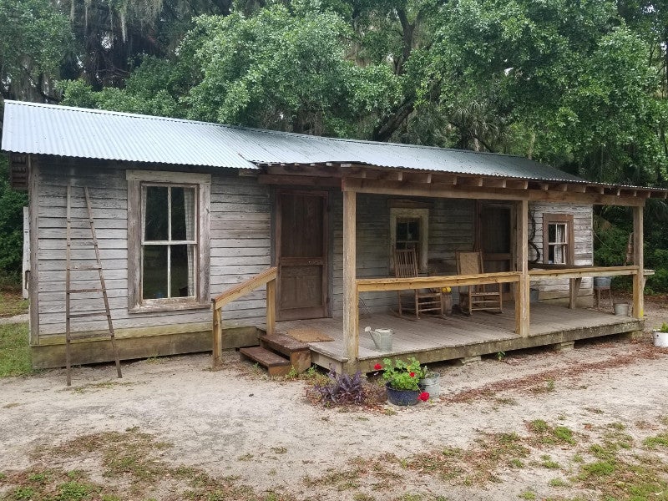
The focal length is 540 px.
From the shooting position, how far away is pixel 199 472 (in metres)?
3.80

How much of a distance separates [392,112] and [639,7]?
6.18 m

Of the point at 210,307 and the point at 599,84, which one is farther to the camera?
the point at 599,84

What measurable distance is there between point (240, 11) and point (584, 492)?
14479 millimetres

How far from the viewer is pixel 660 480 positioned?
12.3ft

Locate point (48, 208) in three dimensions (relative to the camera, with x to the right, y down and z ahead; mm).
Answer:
(-3408, -504, 6438)

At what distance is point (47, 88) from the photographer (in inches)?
619

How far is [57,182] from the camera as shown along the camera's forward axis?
6484 millimetres

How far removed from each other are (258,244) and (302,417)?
3.38 meters

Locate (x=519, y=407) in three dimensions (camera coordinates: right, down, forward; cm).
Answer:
(185, 157, 536)

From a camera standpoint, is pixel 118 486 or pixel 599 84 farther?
pixel 599 84

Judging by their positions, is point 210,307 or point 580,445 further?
point 210,307

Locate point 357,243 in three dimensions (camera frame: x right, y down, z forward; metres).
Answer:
(0.39, -0.12, 8.83)

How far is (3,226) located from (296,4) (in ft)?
34.0

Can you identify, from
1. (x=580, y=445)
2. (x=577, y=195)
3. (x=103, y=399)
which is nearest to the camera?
(x=580, y=445)

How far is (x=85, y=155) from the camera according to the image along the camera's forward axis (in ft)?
20.1

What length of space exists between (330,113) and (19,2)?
8212mm

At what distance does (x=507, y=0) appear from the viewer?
413 inches

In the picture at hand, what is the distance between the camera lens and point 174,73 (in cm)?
1448

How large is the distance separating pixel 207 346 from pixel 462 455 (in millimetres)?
4294

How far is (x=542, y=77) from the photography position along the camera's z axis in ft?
34.9

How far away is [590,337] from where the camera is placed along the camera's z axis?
8.60 meters

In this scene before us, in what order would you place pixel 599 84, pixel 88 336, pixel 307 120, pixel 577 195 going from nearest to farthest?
pixel 88 336 < pixel 577 195 < pixel 599 84 < pixel 307 120
